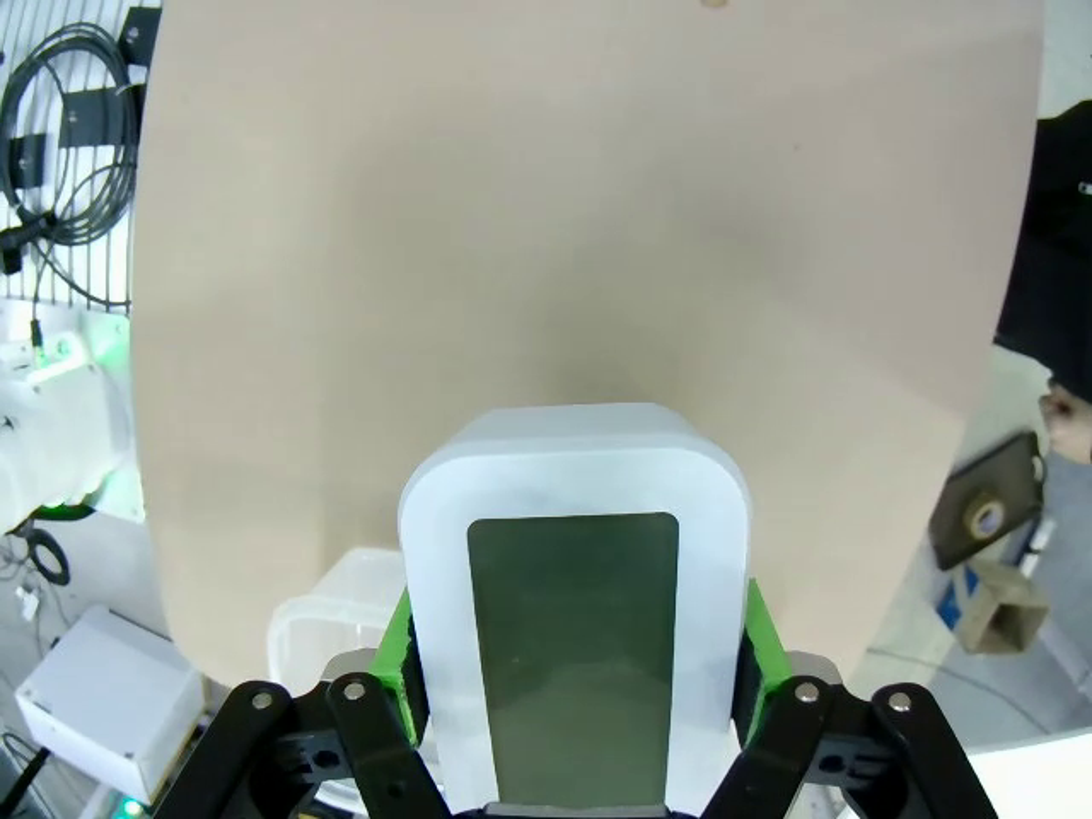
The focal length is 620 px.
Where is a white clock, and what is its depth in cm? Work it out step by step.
Position in the image: (574, 536)
Edge pixels: (412, 606), (743, 610)
Apparent size = sqrt((743 - 412)**2 + (610 - 606)**2) = 331 px
Real size ~ 6.1 cm
Depth = focal length * real size / apparent size = 620 * 6.1 / 331 = 11.4 cm
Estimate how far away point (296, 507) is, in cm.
41.2
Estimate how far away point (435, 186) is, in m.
0.333
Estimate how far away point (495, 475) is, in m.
0.104
